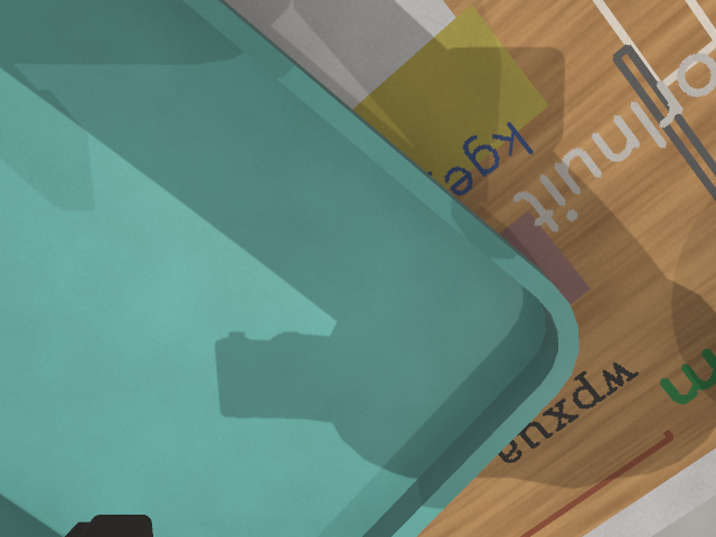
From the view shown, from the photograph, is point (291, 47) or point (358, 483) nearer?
point (291, 47)

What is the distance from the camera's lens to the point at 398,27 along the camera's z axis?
0.549ft

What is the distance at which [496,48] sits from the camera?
167mm

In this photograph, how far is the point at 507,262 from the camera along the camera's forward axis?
6.39 inches

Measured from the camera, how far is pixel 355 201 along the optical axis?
17.7 centimetres

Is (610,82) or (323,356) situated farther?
(323,356)

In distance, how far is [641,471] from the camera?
19.4 cm

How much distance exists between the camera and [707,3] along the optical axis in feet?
0.526

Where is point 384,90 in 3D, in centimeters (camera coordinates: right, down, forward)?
(0.7, -4.9, 17.2)

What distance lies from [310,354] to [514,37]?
107 millimetres

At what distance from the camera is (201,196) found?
17.9 centimetres

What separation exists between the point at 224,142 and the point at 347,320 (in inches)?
2.43

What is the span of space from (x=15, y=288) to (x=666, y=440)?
0.204 meters

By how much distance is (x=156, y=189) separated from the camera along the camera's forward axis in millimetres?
180

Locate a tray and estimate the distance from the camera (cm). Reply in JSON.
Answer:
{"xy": [192, 286], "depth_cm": 18.6}

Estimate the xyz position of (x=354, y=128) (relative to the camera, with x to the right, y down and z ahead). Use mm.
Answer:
(-1, -35, 157)
